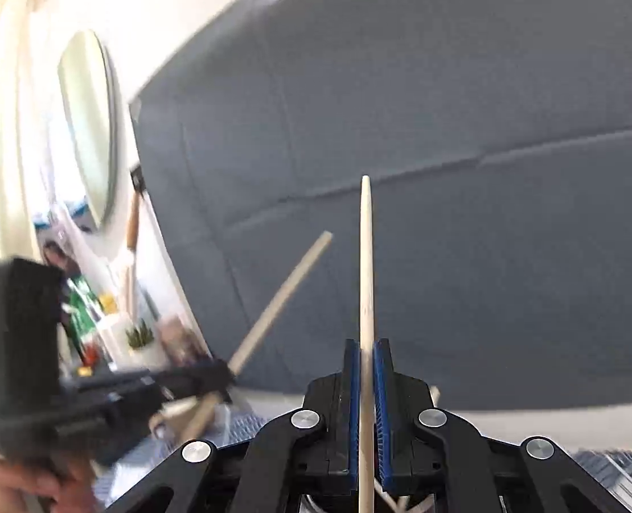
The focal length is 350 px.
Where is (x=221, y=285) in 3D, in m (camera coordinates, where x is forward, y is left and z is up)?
(0.581, 0.160, -0.048)

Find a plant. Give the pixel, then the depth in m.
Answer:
[141,340], 0.651 m

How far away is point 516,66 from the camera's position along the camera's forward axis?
239 mm

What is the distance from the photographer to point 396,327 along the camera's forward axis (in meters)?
0.407

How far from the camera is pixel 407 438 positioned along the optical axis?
0.073 m

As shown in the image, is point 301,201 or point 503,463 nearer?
point 503,463

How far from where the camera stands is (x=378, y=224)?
375 millimetres

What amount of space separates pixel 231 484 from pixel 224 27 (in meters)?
0.512

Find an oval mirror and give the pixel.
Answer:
(90, 124)

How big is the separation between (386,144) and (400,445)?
1.030 feet

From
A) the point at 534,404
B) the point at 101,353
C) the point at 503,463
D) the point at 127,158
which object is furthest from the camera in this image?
the point at 101,353

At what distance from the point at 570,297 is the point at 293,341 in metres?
0.386

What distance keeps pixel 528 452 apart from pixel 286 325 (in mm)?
474

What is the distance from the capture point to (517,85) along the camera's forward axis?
246mm

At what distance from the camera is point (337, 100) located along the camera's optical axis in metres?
0.351

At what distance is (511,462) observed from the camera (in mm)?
61

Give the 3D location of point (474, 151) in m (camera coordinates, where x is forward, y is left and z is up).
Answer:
(0.290, -0.143, 0.098)

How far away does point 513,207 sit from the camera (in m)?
0.286

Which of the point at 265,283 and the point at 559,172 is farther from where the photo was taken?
the point at 265,283
